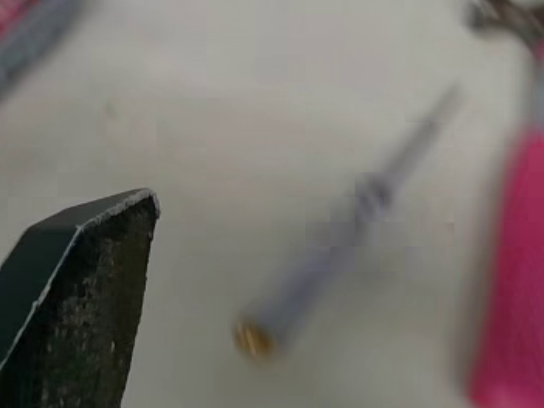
Query: What distance is point (65,24) from the camera at? Tell me briefly.
Result: Point (65,24) sits about 270 millimeters away.
Query: Tell me how far into the scene point (93,252) sits, measured from the camera. Tell me briefly.
Result: 77 millimeters or so.
Query: Is the distance from the camera to point (451,340) greater than the distance to point (51,396)? Reply YES or NO.
Result: YES
Query: What's the z-distance of point (33,6) from the camera? Tell me briefly.
Result: Roughly 261 millimeters from the viewpoint.
Query: If I'm looking through this camera, how far away is point (10,78)? Tell me briefly.
Result: 254 millimeters.
Query: I'd like to know the distance between point (140,258) and point (65,24). Tell me briefly.
Result: Roughly 207 millimeters.
Query: Could you estimate how far point (140,258) is from the camera? Tell me briefly.
Result: Approximately 96 millimeters.
